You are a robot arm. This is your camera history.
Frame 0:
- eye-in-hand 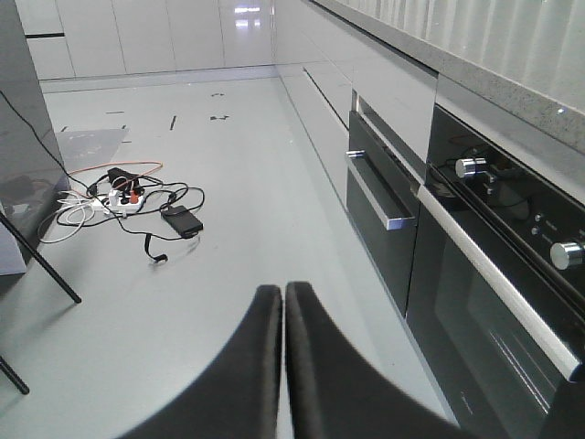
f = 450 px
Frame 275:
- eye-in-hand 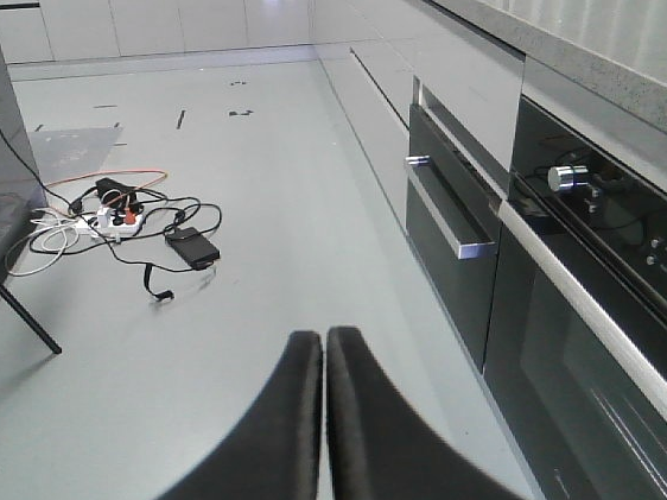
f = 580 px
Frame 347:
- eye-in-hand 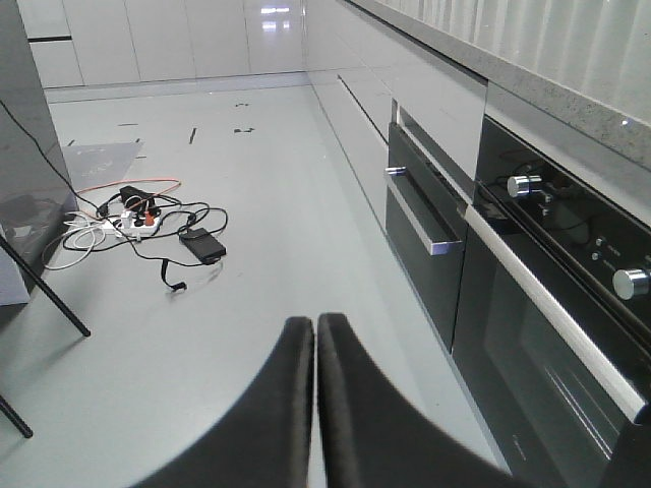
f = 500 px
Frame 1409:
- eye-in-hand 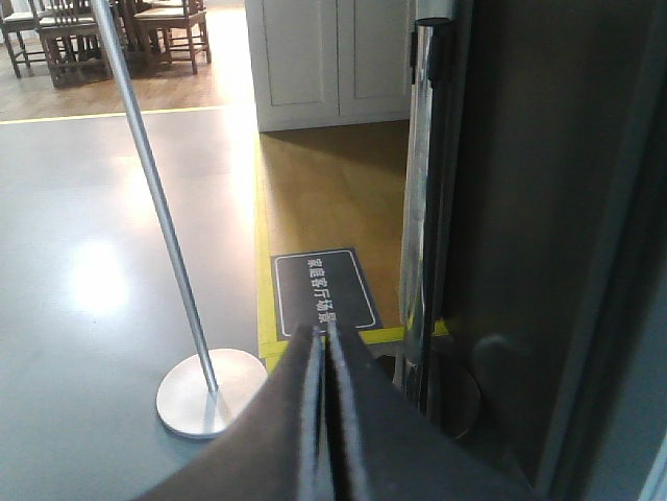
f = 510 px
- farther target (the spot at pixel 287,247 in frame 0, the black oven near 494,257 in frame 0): spot at pixel 287,247 in frame 0
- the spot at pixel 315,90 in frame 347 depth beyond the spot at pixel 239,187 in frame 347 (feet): 3.4
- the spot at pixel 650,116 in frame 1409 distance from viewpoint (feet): 1.8
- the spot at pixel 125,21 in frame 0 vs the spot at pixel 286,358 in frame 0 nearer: spot at pixel 286,358 in frame 0
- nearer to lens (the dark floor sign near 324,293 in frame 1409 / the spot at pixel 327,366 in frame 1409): spot at pixel 327,366 in frame 1409
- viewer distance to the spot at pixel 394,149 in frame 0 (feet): 3.7
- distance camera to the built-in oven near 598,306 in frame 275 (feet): 2.3
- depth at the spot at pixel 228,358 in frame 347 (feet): 4.6
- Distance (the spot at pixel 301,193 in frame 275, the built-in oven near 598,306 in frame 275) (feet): 5.2
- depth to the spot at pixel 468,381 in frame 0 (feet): 2.9
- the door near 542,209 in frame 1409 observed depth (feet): 2.7
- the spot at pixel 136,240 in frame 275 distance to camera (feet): 6.3
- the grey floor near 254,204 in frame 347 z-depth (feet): 7.1
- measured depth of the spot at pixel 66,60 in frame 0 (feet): 11.3
